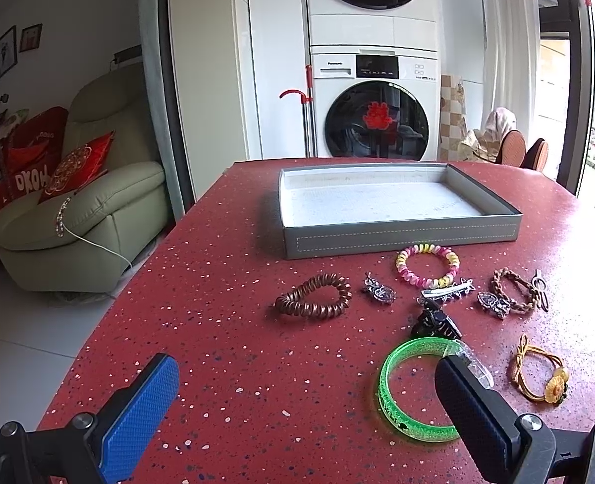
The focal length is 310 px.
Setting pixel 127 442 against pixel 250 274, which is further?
pixel 250 274

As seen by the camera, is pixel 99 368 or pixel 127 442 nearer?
pixel 127 442

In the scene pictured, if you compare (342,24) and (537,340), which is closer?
(537,340)

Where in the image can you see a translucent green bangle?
(406,395)

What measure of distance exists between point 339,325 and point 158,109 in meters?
1.209

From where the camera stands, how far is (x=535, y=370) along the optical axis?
0.160 m

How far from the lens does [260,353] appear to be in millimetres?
210

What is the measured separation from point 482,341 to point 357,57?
134.1cm

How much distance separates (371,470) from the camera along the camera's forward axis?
4.99 inches

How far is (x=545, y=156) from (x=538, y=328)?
110.6cm

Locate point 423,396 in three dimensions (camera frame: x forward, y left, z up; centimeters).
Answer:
(16.4, -8.0, -9.7)

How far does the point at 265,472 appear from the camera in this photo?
0.131 m

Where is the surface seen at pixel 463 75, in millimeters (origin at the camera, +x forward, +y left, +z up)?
(1260, -852, 896)

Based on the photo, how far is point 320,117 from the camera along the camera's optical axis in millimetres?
1338

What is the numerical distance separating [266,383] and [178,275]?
0.173 meters

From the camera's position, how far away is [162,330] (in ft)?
0.782

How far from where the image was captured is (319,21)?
1108 millimetres

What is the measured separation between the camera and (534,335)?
0.620 ft
